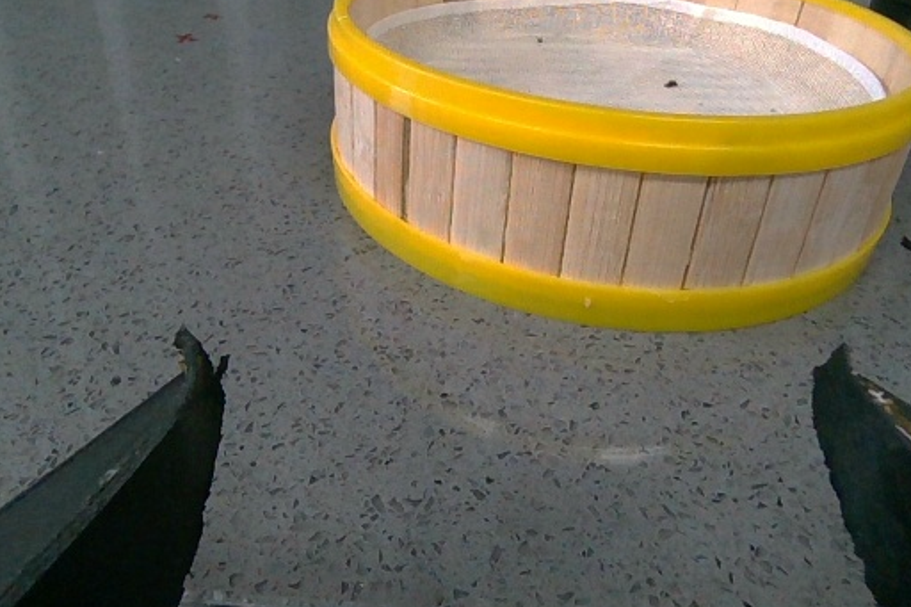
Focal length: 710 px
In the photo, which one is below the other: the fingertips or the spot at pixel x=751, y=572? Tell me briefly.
The spot at pixel x=751, y=572 appears below the fingertips in the photo.
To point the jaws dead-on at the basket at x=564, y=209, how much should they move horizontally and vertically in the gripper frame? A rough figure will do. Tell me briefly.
It's 2 cm to the right and 2 cm down.
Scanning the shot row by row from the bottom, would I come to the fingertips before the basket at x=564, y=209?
Yes.
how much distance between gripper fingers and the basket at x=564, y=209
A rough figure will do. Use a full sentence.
The Euclidean distance from the gripper fingertips to the basket at x=564, y=209 is 10 cm.
